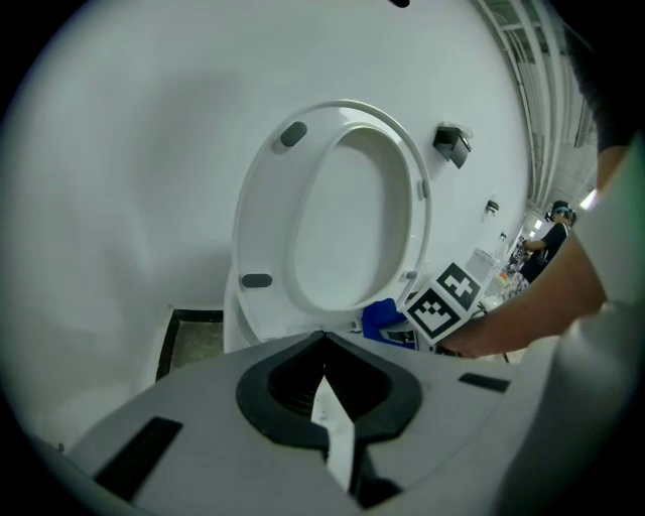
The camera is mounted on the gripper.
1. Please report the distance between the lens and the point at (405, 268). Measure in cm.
The camera depth at the point at (405, 268) is 32.8 cm.
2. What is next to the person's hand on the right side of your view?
A white block with black-and-white square markers is next to the hand.
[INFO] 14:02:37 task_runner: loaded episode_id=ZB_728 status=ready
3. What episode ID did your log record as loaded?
The log recorded the episode ID ZB_728.
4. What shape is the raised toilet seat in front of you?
An oval ring
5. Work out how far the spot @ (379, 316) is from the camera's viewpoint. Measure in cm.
From the lens, the spot @ (379, 316) is about 28.0 cm away.
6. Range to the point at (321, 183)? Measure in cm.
The distance between the camera and the point at (321, 183) comes out to 20.1 cm.
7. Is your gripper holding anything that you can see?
No, I can't see any object held in my gripper.
